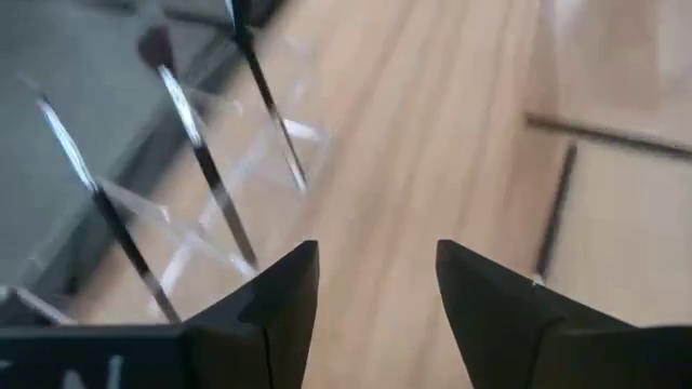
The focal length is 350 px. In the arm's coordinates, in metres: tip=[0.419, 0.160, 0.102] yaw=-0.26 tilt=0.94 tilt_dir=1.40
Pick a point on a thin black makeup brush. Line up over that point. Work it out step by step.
Thin black makeup brush: pixel (152, 47)
Going straight down, the gripper lands at: (390, 334)
Offset right in the picture ≈ -0.115 m
Offset up in the picture ≈ 0.126 m
Picture right, in the arm's axes = (cos(yaw), sin(yaw)) = (cos(-0.26), sin(-0.26)) = (0.966, -0.257)
Picture up, in the arm's axes = (-sin(yaw), cos(yaw)) = (0.257, 0.966)
Move = offset right · picture right + offset up · picture up = -0.115 · (0.966, -0.257) + 0.126 · (0.257, 0.966) = (-0.079, 0.151) m
Target = tip + move = (0.419, 0.160) + (-0.079, 0.151) = (0.340, 0.311) m
Distance to move = √((-0.079)² + 0.151²) = 0.170 m
Already lined up (within 0.02 m)? 0.170 ≥ 0.02, so no
